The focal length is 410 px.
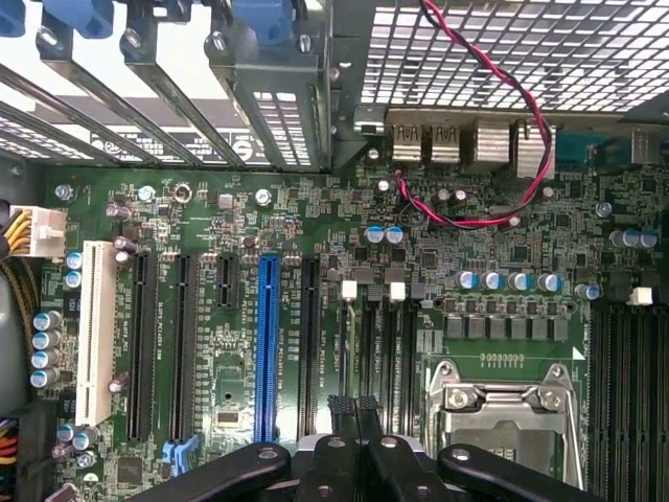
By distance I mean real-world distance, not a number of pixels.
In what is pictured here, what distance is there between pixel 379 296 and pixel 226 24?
12.6 cm

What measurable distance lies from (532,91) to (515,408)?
14.4cm

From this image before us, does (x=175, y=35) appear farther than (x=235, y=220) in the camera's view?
No

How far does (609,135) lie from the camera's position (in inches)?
7.54

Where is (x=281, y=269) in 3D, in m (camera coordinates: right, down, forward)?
(-0.026, 0.007, 0.208)

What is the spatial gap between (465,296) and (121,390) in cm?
17.9

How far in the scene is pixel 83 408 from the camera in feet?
0.627

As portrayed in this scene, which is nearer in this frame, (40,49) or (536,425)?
(40,49)

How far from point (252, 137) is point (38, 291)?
141mm

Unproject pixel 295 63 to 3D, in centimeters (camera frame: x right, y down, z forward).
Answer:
(-0.9, -4.7, 9.9)

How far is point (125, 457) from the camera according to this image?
0.670 feet

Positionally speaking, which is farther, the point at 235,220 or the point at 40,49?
the point at 235,220

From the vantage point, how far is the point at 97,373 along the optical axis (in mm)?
194

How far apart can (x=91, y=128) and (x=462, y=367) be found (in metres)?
0.194

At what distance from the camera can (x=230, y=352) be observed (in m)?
0.206

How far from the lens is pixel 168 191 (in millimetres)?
209

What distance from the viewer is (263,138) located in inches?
6.18

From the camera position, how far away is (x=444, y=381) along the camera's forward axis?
0.204 m

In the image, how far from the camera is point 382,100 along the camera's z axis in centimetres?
16.7

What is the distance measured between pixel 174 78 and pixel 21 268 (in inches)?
5.82

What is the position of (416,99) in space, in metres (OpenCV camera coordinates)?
(0.033, -0.063, 0.165)
